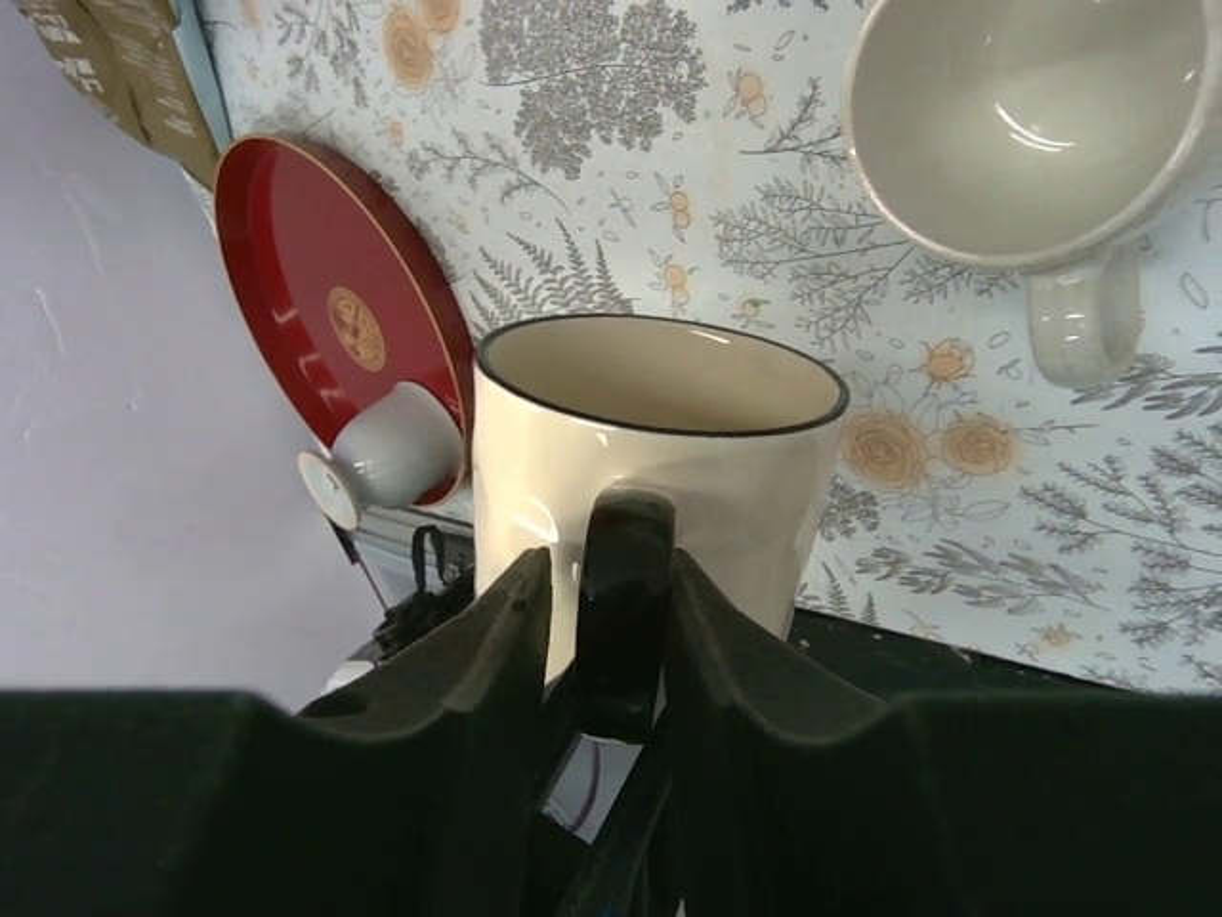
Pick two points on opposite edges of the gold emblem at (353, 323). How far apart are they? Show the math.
True size ≈ 7.1 cm
Opposite edges: (332, 288), (381, 369)
Size in the image = √((381 - 332)² + (369 - 288)²) = 95 px
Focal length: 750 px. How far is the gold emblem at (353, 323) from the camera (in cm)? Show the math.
Distance from the camera = focal length · true size / size in the image = 750 · 7.1 / 95 = 56.1 cm
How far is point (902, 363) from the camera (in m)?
0.31
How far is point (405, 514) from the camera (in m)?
0.73
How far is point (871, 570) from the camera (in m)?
0.38
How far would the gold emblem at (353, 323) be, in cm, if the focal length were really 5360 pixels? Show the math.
Distance from the camera = focal length · true size / size in the image = 5360 · 7.1 / 95 = 400.6 cm
